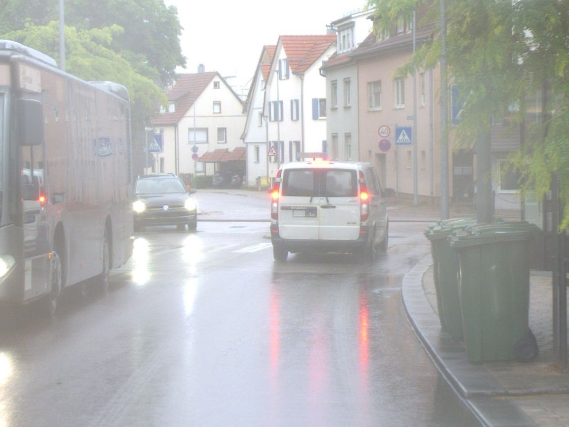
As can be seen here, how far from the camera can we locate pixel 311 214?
31243 mm

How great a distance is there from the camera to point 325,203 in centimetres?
3130

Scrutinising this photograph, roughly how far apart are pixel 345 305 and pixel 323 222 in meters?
1.54

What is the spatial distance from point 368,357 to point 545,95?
62.2ft

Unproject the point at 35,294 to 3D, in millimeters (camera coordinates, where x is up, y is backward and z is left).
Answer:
(-803, -17293, 2477)

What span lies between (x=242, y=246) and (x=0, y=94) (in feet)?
65.6

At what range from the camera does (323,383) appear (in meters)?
31.4

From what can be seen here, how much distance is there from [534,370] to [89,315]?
731 cm

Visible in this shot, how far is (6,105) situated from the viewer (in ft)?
57.2

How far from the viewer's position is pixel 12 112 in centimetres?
1741

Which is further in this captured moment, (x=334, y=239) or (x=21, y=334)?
(x=334, y=239)

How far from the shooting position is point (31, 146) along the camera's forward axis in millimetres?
17301

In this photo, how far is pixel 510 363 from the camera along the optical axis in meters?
13.9

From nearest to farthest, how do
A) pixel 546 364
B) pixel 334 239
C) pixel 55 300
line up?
pixel 546 364
pixel 55 300
pixel 334 239

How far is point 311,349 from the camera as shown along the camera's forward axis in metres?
31.3

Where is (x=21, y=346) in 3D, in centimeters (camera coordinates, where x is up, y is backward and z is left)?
(-129, -1686, 256)

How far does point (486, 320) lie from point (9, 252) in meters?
5.46

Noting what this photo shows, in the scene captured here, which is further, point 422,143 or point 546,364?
point 422,143

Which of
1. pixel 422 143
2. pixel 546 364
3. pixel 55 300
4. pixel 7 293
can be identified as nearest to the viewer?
pixel 546 364

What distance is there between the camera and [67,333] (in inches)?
694

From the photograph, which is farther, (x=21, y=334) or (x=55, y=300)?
(x=55, y=300)

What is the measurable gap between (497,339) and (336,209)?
17460 millimetres

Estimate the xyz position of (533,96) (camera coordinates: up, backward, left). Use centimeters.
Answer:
(86, -1296, -184)
